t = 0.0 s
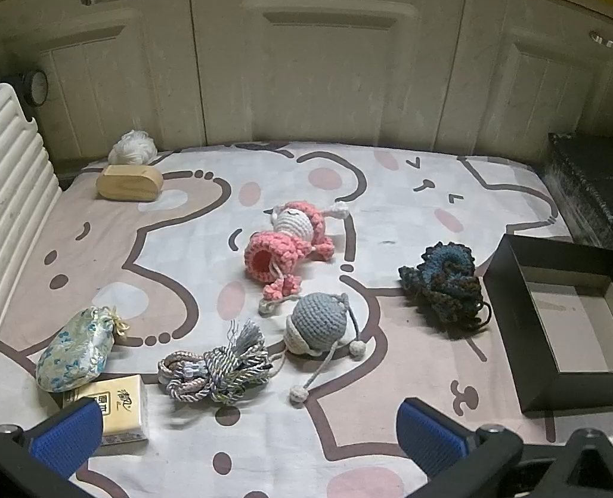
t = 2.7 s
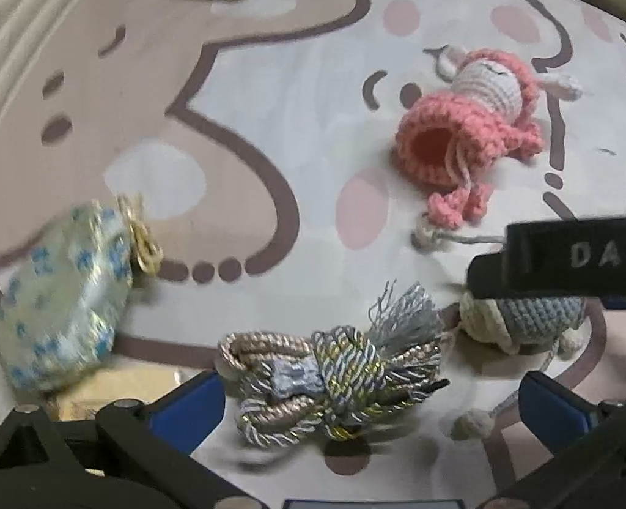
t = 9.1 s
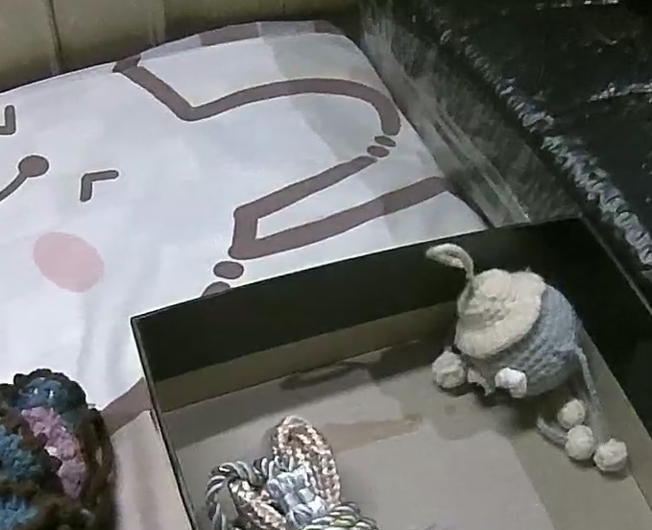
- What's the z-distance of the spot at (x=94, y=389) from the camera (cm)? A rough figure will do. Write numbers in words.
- twenty-six centimetres
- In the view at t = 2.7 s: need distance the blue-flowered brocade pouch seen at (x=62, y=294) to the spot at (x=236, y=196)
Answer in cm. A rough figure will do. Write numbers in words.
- eleven centimetres
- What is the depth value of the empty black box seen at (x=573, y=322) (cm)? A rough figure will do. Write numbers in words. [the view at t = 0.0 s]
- forty-two centimetres
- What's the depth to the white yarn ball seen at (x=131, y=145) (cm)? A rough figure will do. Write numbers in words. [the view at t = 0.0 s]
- fifty-eight centimetres
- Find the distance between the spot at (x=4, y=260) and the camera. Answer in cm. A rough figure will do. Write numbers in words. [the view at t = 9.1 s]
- thirty centimetres
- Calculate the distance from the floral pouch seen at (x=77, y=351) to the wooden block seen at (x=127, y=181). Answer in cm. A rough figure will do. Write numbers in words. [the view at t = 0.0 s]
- twenty-seven centimetres
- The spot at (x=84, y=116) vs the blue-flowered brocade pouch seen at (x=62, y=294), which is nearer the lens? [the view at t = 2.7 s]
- the blue-flowered brocade pouch seen at (x=62, y=294)
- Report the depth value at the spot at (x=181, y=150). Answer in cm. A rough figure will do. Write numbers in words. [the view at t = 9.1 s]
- thirty-four centimetres
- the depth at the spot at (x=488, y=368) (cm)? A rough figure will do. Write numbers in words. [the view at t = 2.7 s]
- nineteen centimetres
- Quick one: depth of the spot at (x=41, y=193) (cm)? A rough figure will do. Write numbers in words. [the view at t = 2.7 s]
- twenty-four centimetres
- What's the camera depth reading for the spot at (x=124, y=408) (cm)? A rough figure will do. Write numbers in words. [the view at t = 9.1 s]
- twenty-six centimetres
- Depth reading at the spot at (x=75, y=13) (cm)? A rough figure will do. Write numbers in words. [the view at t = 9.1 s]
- thirty-six centimetres
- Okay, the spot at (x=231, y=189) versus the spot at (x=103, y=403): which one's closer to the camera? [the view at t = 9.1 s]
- the spot at (x=103, y=403)
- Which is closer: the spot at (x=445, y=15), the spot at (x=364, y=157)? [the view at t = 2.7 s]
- the spot at (x=364, y=157)
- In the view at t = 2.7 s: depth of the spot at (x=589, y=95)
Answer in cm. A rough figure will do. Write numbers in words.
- twenty-seven centimetres
